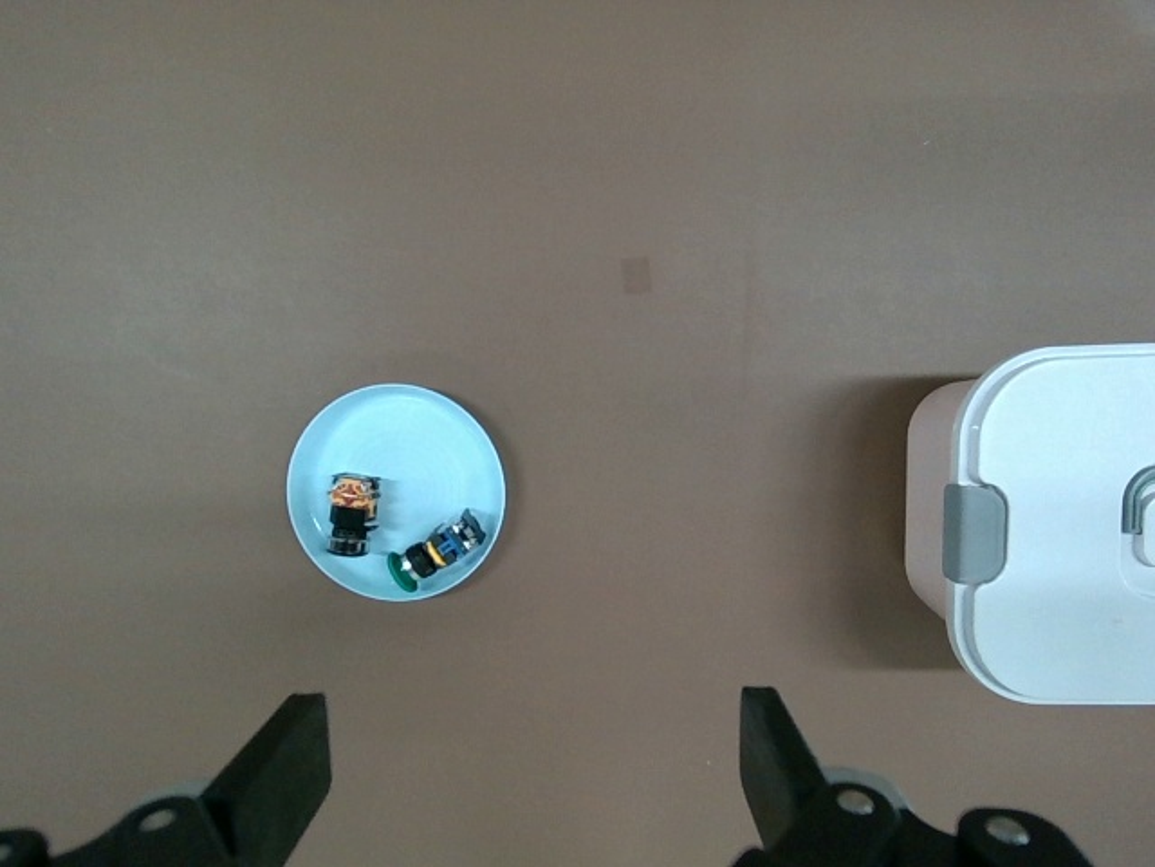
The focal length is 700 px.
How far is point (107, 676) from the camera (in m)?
0.62
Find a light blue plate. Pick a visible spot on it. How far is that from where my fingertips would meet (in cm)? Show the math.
Where the fingertips would meet: pixel (539, 705), depth ≈ 16.4 cm
Light blue plate: pixel (406, 434), depth ≈ 59.9 cm
Ahead = object depth − fingertip depth = 59.9 − 16.4 = 43.5 cm
Right of the fingertips ≈ -14.0 cm
Down from the fingertips ≈ -6.8 cm
Distance = √(ahead² + right² + down²) = √(43.5² + (-14.0)² + (-6.8)²) = 46.2 cm
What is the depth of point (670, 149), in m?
0.58
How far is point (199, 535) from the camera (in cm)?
61.1
